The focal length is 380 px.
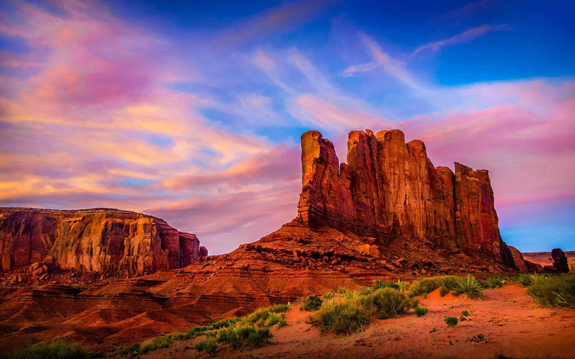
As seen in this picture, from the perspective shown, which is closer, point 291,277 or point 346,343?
point 346,343

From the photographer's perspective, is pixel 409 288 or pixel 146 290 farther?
pixel 146 290

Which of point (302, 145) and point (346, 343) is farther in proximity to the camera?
point (302, 145)

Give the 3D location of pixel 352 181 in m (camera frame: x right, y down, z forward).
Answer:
(11.50, 0.34, 67.80)

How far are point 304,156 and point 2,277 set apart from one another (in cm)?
6792

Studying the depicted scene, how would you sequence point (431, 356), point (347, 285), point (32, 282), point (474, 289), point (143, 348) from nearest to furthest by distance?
point (431, 356)
point (474, 289)
point (143, 348)
point (347, 285)
point (32, 282)

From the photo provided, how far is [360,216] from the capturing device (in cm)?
6556

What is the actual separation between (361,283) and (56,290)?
33815 millimetres

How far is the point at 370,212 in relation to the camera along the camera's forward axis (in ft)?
224

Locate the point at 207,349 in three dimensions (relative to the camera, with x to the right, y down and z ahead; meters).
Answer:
(-3.35, 7.16, 16.05)

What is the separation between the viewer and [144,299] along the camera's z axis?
3966 cm

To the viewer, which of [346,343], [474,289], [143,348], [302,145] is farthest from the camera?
[302,145]

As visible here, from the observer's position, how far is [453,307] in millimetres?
15402

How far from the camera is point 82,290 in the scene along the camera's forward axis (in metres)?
45.9

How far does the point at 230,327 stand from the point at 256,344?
5.26m

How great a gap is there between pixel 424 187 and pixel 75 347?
70538 mm

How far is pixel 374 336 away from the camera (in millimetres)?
12358

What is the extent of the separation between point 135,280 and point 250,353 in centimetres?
3784

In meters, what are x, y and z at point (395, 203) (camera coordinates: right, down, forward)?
(20.78, 4.56, 73.49)

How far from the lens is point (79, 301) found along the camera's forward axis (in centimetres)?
4260

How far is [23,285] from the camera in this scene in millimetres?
73259

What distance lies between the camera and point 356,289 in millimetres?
34825

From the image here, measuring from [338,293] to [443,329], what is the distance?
17.4 metres
